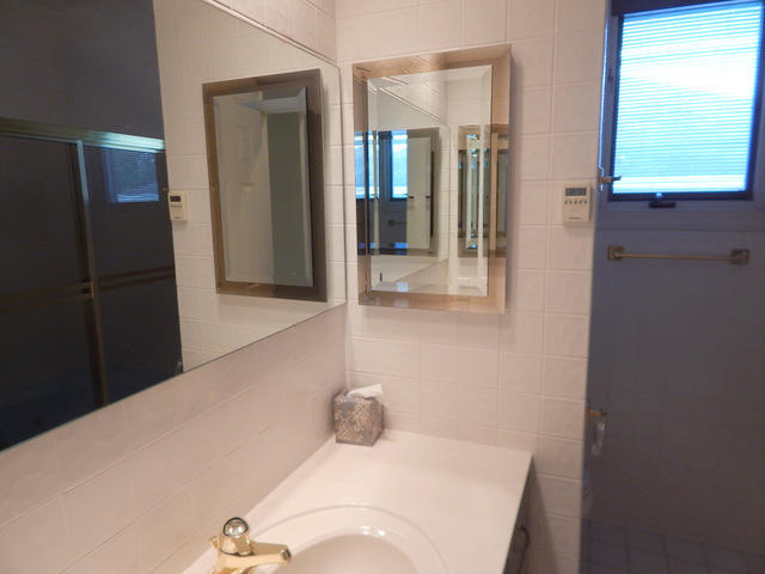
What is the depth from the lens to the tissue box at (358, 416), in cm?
140.0
